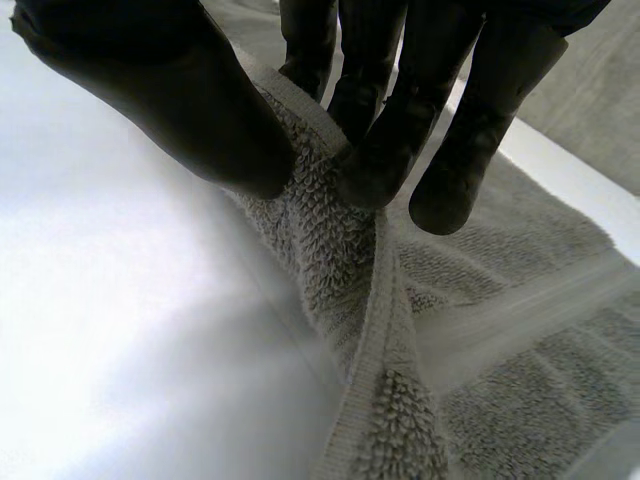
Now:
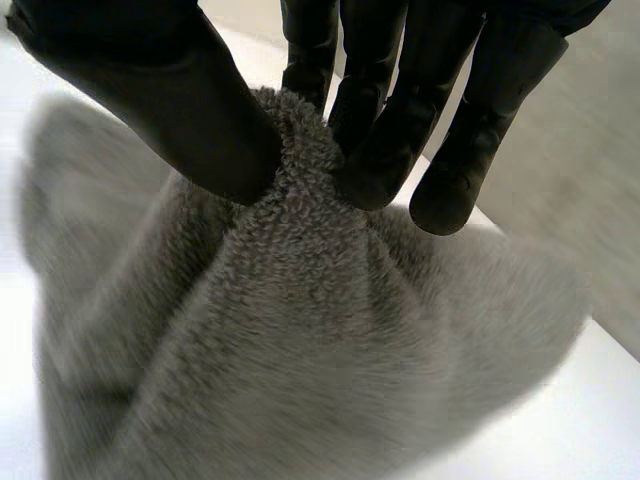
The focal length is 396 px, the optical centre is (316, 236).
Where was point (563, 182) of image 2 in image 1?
[609, 61]
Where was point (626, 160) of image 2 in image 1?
out of view
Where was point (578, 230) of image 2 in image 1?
[632, 114]
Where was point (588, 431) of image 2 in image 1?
out of view
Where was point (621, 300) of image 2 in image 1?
out of view
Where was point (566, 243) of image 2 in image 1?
[618, 132]
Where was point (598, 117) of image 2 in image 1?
out of view
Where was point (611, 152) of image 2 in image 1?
out of view
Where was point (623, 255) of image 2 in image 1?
out of view
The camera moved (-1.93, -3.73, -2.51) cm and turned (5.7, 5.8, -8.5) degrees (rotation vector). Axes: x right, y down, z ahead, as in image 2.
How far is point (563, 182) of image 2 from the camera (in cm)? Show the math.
Match in image 1: (609, 61)
Lens distortion: small
With the camera's turn undone = (609, 61) rotated by (-5.7, -5.8, 8.5) degrees = (561, 153)
Parallax in y = 153 - 182 = -29 px
Pixels from centre = 153 - 236 = -83 px
Depth = (focal length * move down - pixels from centre * move ahead) / parallax = (396 * (-3.73) - (-83) * (-2.51)) / (-29) = (-1477.08 - 208.33) / (-29) = -1685.41 / (-29) = 58.1 cm
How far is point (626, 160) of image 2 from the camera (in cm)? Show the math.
Match in image 1: out of view, so can't triangulate
Depth ~ 52.1 cm
